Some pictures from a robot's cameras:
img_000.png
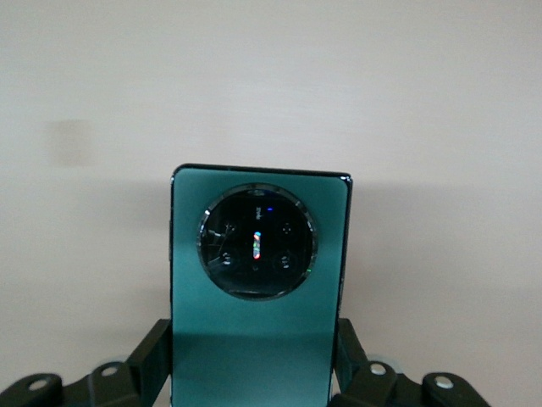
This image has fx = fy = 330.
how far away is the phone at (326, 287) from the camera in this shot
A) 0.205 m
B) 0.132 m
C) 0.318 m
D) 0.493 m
B
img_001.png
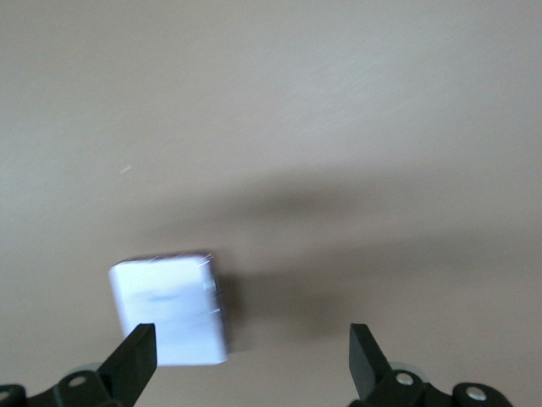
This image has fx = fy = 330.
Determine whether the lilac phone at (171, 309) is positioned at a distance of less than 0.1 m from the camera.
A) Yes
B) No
B
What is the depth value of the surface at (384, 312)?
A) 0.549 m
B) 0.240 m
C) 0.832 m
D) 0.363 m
B
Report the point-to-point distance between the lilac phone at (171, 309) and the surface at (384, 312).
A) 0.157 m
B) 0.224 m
A
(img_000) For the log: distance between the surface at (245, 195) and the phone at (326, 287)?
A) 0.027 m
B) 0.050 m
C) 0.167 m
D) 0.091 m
B
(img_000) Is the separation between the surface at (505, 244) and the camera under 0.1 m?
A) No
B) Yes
A
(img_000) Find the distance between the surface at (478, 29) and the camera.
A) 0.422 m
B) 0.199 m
B
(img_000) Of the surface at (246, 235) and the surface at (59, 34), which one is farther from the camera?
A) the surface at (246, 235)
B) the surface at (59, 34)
B
